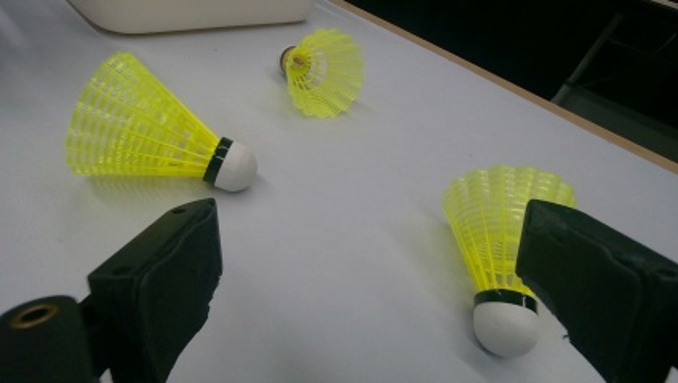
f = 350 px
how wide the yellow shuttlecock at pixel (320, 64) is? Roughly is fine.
62 mm

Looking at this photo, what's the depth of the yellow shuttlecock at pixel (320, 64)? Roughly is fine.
282 mm

